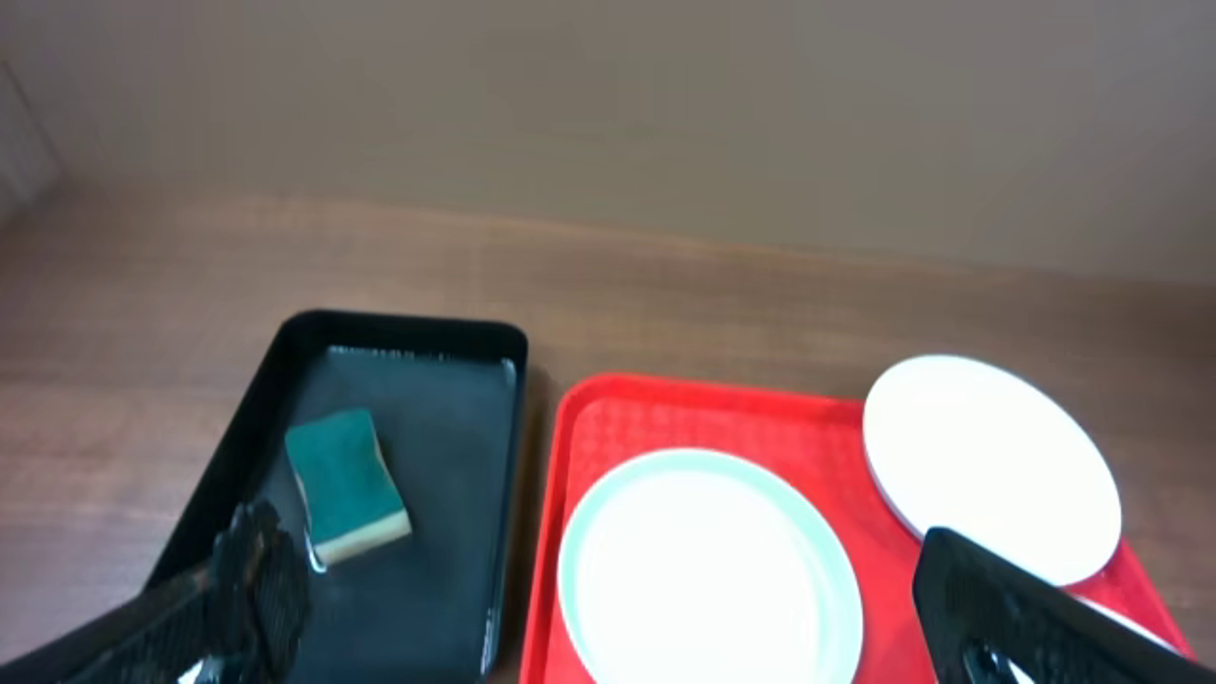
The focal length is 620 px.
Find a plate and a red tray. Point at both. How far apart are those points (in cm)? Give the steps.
Plate: at (711, 597), depth ≈ 38.2 cm
Red tray: at (627, 415), depth ≈ 47.7 cm
Gap across the image ≈ 11.4 cm
Depth gap = 47.7 − 38.2 = 9.5 cm
Straight-line distance = √(gap across the image² + depth gap²) = √(11.4² + 9.5²) = 14.8 cm
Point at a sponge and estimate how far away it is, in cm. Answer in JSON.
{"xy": [352, 500], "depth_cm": 37.1}
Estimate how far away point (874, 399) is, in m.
0.47
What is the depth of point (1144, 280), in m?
0.70
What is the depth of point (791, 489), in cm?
42.0
